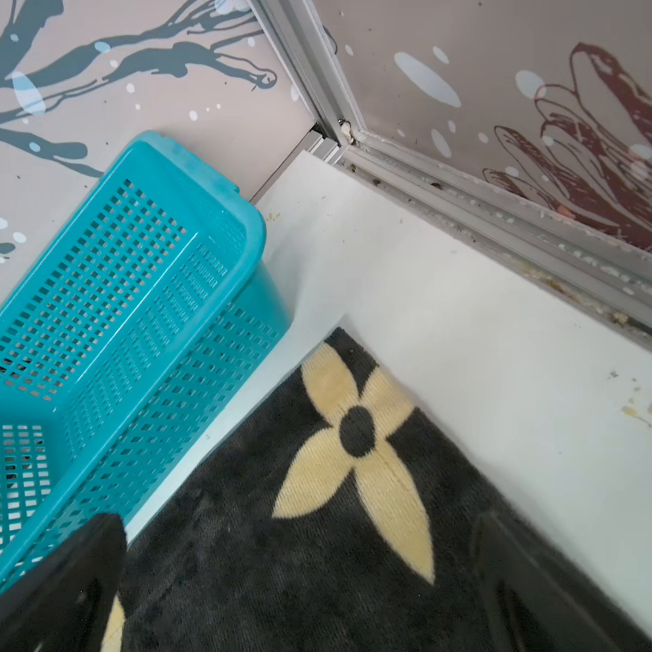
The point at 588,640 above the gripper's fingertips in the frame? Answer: no
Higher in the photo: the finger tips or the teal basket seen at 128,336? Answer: the teal basket seen at 128,336
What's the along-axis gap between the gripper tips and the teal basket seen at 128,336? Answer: approx. 311 millimeters
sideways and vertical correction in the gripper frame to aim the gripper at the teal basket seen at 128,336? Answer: left by 193 millimeters, down by 114 millimeters
